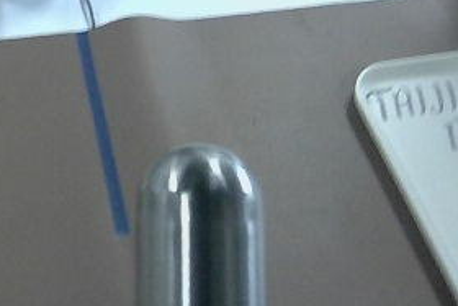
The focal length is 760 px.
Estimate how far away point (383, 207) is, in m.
0.578
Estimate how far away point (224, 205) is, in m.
0.129
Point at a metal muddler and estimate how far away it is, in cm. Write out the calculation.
Pixel: (202, 285)
Opposite edges: (138, 292), (264, 292)
Size in the image = 264 - 138 = 126 px
True size: about 2.2 cm
Depth = focal length * true size / size in the image = 760 * 2.2 / 126 = 13.3 cm
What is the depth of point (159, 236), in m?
0.131
